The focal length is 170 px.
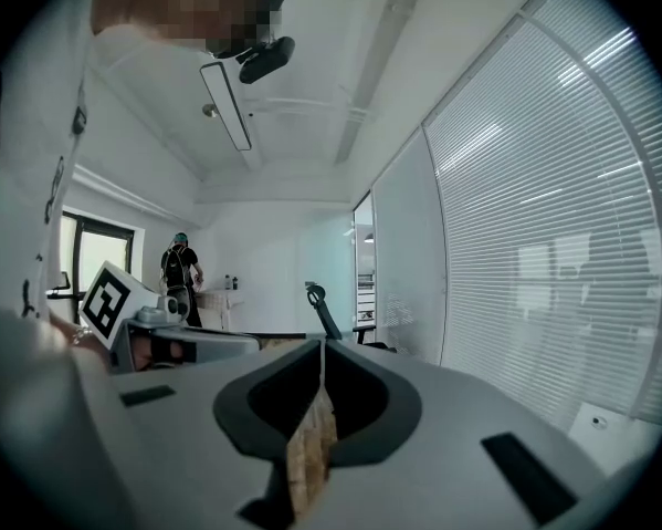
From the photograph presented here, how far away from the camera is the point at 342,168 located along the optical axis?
3125mm

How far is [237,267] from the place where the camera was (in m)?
2.612

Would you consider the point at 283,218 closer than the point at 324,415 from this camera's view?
No

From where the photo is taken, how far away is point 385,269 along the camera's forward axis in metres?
1.828

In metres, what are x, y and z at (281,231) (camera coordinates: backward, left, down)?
(-2.786, 0.863, -0.575)

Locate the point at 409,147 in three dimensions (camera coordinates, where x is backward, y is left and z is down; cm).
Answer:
(-124.9, -72.2, -106.3)

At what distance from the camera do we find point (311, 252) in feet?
9.306

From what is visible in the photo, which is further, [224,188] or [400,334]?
[224,188]

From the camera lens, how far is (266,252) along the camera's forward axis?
2.716m

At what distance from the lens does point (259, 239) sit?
271.2 cm

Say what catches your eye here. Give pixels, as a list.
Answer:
- person (182, 272)

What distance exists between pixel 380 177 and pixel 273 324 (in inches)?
107.36

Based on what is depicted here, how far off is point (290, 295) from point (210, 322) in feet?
4.623

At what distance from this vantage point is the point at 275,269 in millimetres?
2719

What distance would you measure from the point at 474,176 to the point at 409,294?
40.47 inches

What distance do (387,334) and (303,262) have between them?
1.732 metres

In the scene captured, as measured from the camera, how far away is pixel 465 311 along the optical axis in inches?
32.29
